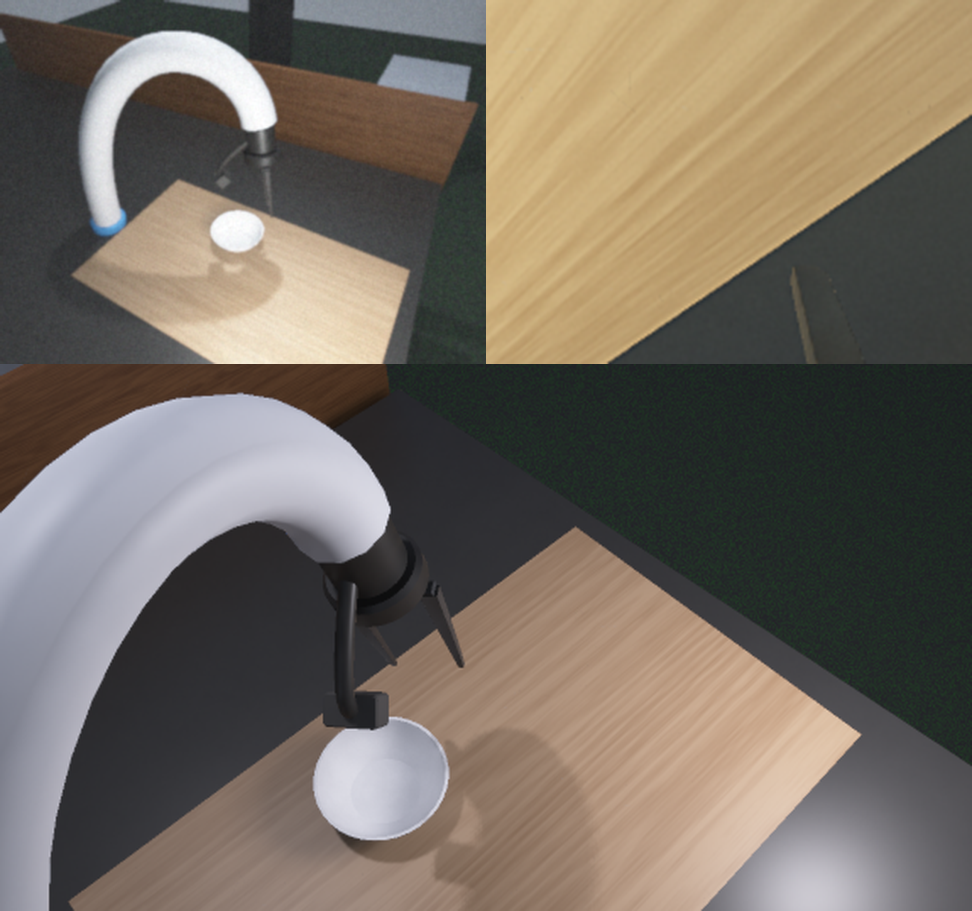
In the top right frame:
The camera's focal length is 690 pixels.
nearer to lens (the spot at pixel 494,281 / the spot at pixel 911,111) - the spot at pixel 911,111
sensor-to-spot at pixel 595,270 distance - 33.2 cm
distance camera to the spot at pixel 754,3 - 22.6 cm
